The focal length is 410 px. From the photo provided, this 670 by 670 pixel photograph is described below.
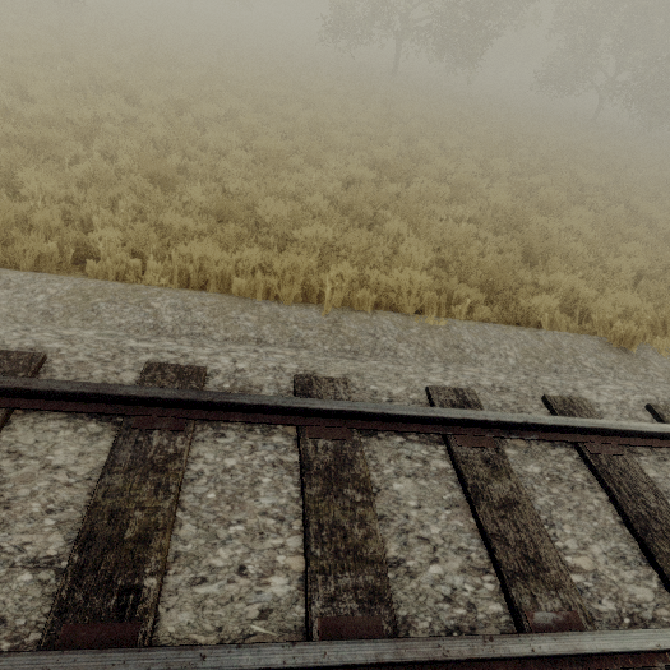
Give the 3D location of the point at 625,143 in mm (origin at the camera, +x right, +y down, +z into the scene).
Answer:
(16660, -10977, 24203)

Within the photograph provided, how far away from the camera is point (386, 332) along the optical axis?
4644 mm

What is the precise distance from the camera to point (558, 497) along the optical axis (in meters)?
3.18

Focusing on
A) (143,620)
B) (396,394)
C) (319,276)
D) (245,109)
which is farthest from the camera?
(245,109)

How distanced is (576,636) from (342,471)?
154 cm

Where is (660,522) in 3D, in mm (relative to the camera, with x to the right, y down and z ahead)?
(2434, 1409, 3128)

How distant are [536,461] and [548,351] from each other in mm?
2070

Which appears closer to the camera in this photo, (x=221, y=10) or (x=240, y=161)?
(x=240, y=161)

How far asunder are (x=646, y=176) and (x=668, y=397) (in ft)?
58.7

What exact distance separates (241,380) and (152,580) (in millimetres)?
1588

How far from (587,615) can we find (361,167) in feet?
28.5

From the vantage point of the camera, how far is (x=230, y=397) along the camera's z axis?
116 inches

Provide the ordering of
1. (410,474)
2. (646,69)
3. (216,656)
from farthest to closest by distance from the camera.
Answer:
(646,69) → (410,474) → (216,656)

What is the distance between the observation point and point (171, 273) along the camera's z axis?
199 inches

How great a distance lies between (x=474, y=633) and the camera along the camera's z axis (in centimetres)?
230

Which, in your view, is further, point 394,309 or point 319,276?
point 394,309

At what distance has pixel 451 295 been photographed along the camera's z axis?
6356 millimetres

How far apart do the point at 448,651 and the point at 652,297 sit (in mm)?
7808

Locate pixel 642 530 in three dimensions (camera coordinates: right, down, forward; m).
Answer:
(2.24, 1.43, 3.04)

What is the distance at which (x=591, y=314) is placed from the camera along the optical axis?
6458 mm

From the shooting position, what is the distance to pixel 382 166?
36.1ft

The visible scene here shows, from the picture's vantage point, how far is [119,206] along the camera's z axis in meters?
6.05

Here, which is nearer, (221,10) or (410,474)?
(410,474)
